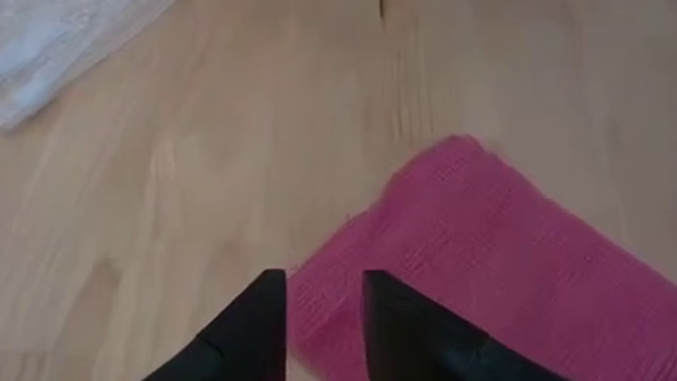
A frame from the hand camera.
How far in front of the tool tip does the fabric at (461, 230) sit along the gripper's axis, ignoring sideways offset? Approx. 6.0 cm
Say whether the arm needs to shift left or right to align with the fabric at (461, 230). Right
